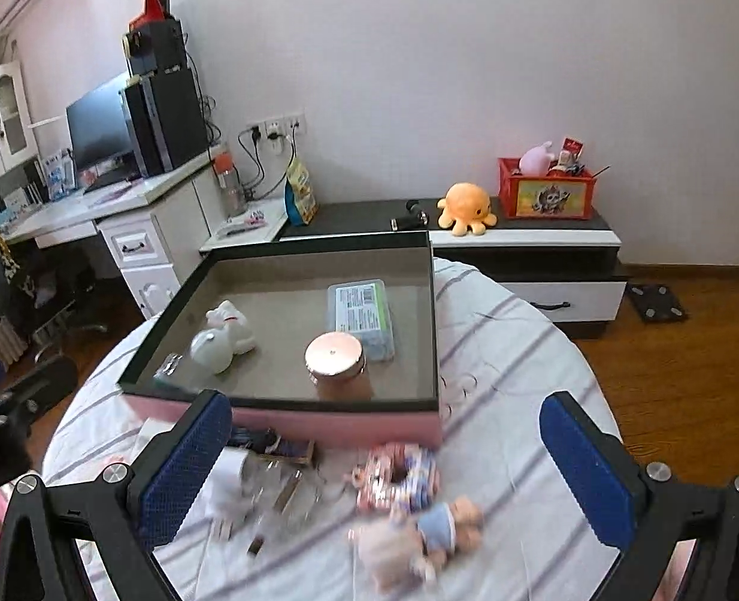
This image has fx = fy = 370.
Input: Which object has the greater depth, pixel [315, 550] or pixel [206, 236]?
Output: pixel [206, 236]
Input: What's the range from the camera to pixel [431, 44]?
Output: 1053 millimetres
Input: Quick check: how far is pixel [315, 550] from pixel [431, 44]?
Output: 1379 millimetres
